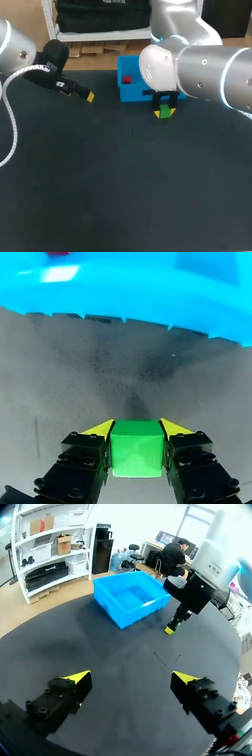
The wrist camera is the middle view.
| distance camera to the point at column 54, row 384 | 125 millimetres |
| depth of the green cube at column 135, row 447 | 82 millimetres |
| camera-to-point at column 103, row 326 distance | 115 millimetres |
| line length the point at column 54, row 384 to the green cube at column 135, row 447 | 87 millimetres |
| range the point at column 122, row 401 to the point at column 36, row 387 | 84 millimetres |
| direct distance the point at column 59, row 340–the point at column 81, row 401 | 56 millimetres |
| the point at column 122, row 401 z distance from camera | 119 millimetres |
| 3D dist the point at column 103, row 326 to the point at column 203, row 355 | 83 millimetres |
